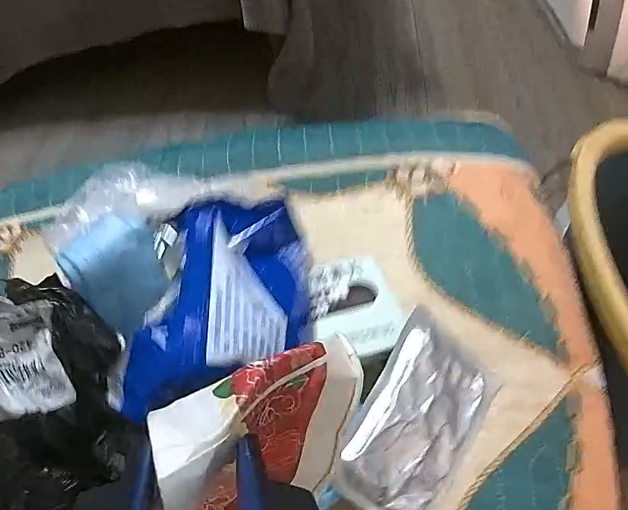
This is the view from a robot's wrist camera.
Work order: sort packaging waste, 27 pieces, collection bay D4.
### Need to know if the silver foil pouch at (415, 434) is further from the camera than the grey-covered bed at (17, 8). (yes/no)
No

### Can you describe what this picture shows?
A gripper reaches toward a pile of packaging, including a blue wrapper, a red and white packet, a black plastic bag and a silver packet, on a green, cream and orange patterned fabric surface above a wood-look floor.

### For the point at (33, 96) and the point at (433, 497), which is farther from the camera?
point at (33, 96)

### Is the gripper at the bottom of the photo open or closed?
It looks open.

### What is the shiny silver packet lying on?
The silver packet is lying on the patterned fabric surface with green, cream and orange sections.

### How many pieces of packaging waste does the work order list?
The work order lists 27 pieces.

